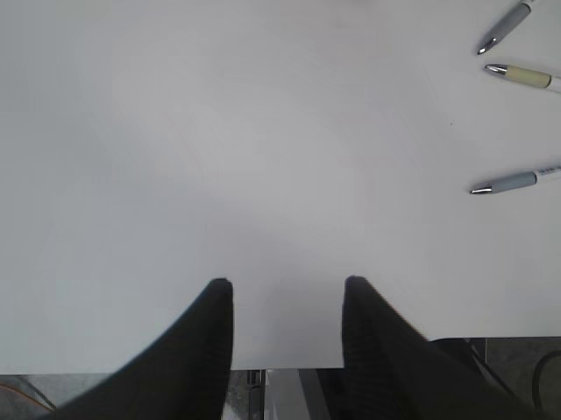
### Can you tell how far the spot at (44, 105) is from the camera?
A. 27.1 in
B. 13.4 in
B

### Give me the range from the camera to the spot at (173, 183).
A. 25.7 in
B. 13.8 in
B

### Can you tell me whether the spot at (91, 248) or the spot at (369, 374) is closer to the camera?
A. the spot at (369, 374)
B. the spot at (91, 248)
A

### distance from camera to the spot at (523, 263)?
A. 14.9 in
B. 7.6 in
A

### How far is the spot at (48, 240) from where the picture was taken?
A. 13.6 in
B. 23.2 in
A

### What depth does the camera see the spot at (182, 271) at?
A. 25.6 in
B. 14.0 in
B

